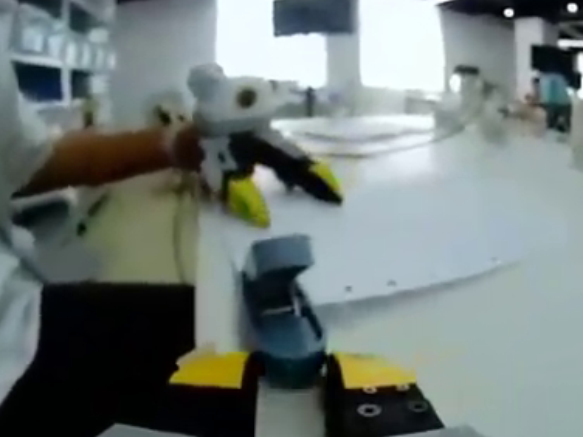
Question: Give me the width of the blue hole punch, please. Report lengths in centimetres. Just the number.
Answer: 2.6

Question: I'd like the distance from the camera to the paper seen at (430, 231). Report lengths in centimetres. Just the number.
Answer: 24.2

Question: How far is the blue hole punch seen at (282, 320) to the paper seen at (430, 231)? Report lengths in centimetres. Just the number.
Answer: 16.6

